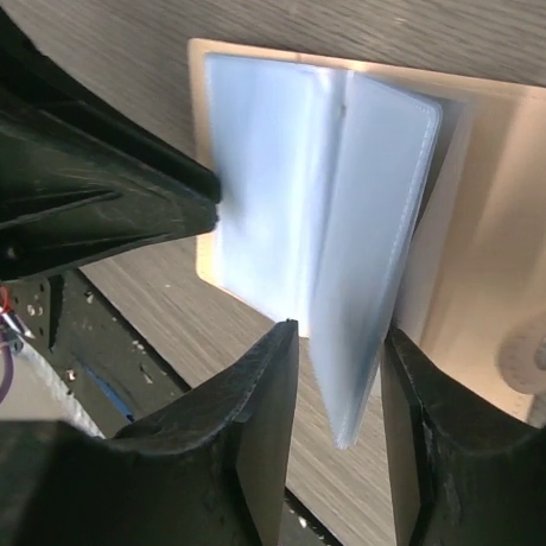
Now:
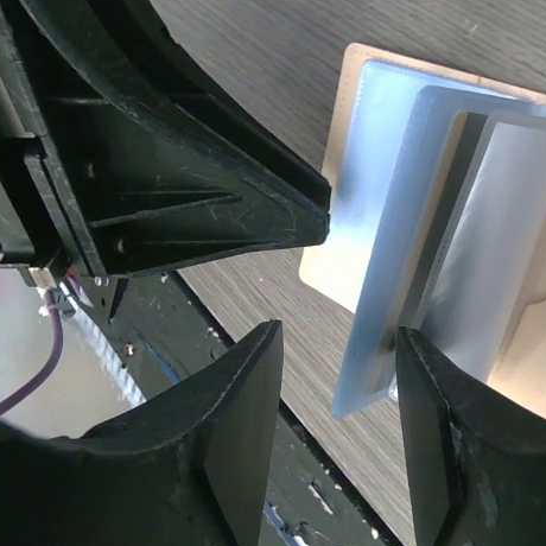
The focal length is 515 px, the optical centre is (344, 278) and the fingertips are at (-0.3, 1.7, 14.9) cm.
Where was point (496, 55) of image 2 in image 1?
[316, 30]
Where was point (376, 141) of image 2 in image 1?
[237, 132]
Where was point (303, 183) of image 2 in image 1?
[181, 173]
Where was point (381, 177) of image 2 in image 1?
[250, 167]
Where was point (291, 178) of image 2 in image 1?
[168, 170]
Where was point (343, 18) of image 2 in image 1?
[189, 18]
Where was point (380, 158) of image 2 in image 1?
[244, 149]
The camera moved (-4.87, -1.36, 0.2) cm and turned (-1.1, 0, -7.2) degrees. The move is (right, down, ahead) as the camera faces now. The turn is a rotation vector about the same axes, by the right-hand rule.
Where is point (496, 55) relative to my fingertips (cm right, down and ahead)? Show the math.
Same point in image 1: (316, 30)
Lens distortion: small
Corrected for the turn = (316, 30) rotated by (1.1, 0, 7.2) degrees = (348, 16)
Shift in x = 348 − 496 = -148 px
Pixels from centre = 348 − 344 = 4 px
Depth = (focal length × move right − pixels from centre × move ahead) / shift = (515 × (-4.87) − 4 × 0.2) / (-148) = (-2508.05 − 0.8) / (-148) = -2508.85 / (-148) = 17.0 cm
Right of the camera = (x − centre x) × depth / focal length = (496 − 344) × 17.0 / 515 = 5.0 cm
Down from the camera = (y − centre y) × depth / focal length = (55 − 278) × 17.0 / 515 = -7.4 cm
Offset = (right, down, depth) − fingertips = (5.0, -7.4, 17.0) − (-0.3, 1.7, 14.9) = (5.3, -9.1, 2.1) cm
Between the fingers? no
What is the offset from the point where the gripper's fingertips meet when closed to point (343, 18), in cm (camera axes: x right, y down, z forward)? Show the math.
Same point in image 1: (189, 18)
Lens distortion: small
Corrected for the turn = (189, 18) rotated by (1.1, 0, 7.2) degrees = (222, -12)
Shift in x = 222 − 343 = -121 px
Pixels from centre = 222 − 344 = -122 px
Depth = (focal length × move right − pixels from centre × move ahead) / shift = (515 × (-4.87) − (-122) × 0.2) / (-121) = (-2508.05 − (-24.4)) / (-121) = -2483.65 / (-121) = 20.5 cm
Right of the camera = (x − centre x) × depth / focal length = (343 − 344) × 20.5 / 515 = 0.0 cm
Down from the camera = (y − centre y) × depth / focal length = (18 − 278) × 20.5 / 515 = -10.3 cm
Offset = (right, down, depth) − fingertips = (0.0, -10.3, 20.5) − (-0.3, 1.7, 14.9) = (0.3, -12.0, 5.6) cm
Between the fingers? no
